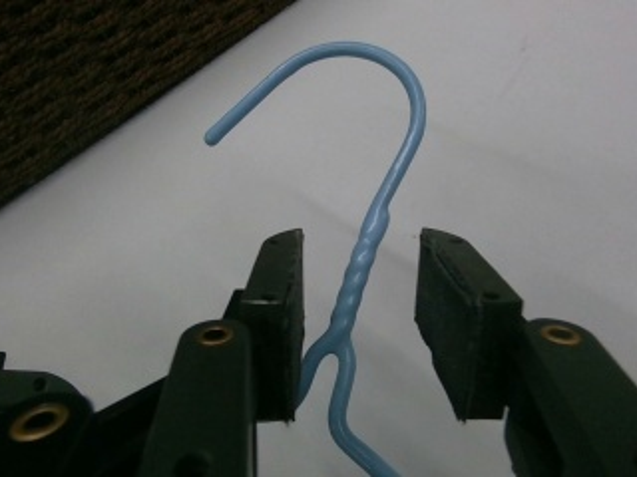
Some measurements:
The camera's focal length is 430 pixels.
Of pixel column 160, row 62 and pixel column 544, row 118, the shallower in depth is pixel column 544, row 118.
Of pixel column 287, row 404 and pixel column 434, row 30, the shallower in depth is pixel column 287, row 404.
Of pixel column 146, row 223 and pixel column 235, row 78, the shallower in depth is pixel column 146, row 223.
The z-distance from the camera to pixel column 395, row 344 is 15.4 centimeters.
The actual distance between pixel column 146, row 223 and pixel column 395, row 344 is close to 13.8 centimeters.
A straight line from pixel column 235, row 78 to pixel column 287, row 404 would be 24.5 centimeters long.
